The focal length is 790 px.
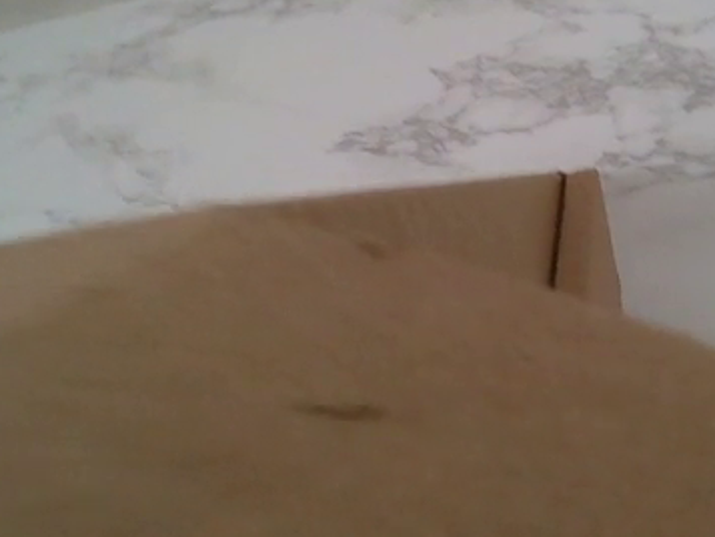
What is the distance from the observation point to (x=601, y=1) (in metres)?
0.32

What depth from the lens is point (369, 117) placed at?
1.115 ft

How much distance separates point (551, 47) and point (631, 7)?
0.123ft

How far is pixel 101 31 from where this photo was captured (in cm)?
50.8

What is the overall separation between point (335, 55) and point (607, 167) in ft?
0.54

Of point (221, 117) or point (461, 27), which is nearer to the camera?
point (461, 27)

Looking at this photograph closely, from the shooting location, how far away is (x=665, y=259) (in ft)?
0.77

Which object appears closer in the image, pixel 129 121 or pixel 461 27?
pixel 461 27

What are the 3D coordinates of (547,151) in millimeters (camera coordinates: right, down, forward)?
(70, -43, 283)

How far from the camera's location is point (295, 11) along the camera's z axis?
42.6cm

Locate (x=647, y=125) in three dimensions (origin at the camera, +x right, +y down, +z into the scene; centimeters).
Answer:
(10.4, -5.1, 27.0)

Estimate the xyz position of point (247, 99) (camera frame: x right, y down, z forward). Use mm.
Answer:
(-52, -82, 389)

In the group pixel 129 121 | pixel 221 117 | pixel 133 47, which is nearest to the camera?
pixel 221 117

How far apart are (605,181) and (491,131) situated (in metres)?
0.06

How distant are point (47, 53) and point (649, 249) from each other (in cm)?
42.3

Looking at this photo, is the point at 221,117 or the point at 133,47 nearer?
the point at 221,117

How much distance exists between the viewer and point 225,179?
35.6cm

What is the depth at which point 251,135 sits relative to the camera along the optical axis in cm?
37.0

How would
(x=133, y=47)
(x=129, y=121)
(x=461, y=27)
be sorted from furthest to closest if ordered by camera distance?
(x=133, y=47)
(x=129, y=121)
(x=461, y=27)

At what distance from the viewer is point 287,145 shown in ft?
1.16

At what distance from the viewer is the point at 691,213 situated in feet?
0.79

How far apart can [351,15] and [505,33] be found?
9.5 centimetres

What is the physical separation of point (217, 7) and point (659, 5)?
26.4cm
